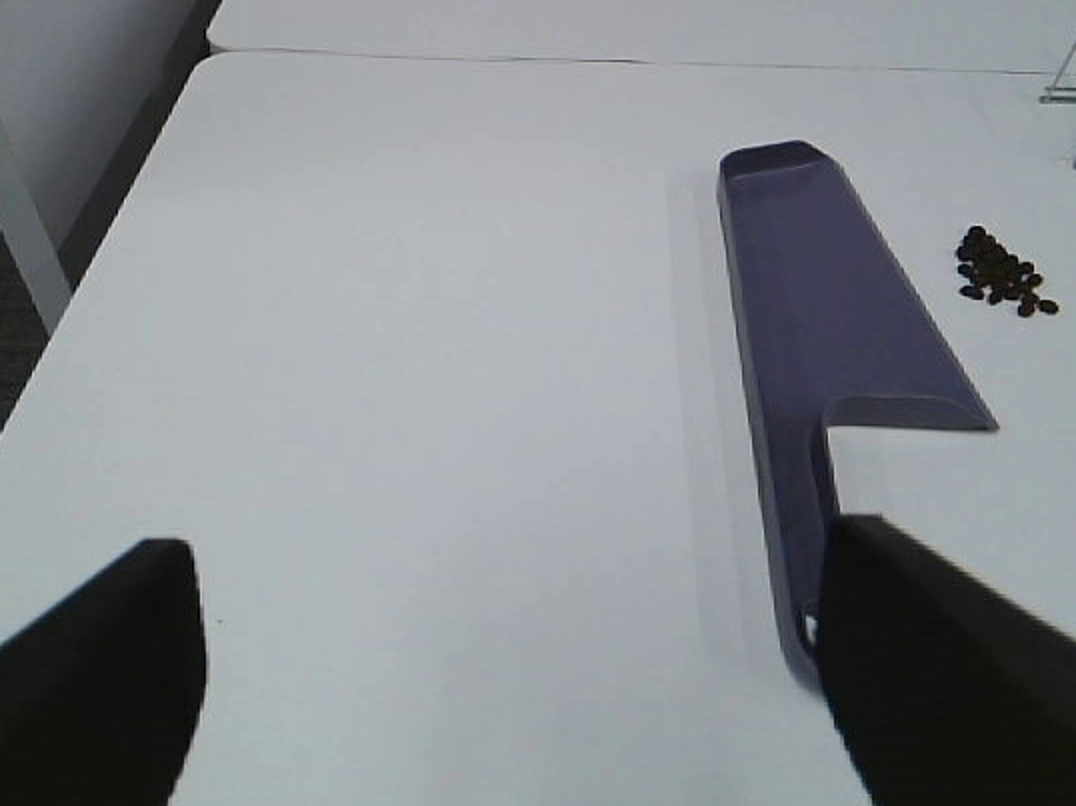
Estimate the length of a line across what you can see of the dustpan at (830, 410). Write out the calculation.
Real size ≈ 11.0 cm
Endpoints: (750, 422), (974, 391)
Apparent size = √((974 - 750)² + (422 - 391)²) = 226 px
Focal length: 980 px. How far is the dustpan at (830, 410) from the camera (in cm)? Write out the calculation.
Depth = focal length · real size / apparent size = 980 · 11.0 / 226 = 47.7 cm
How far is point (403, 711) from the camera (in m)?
0.368
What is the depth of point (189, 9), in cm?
81.8
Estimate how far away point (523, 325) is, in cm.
50.8
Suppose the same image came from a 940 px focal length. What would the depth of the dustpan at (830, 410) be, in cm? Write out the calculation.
Depth = focal length · real size / apparent size = 940 · 11.0 / 226 = 45.8 cm
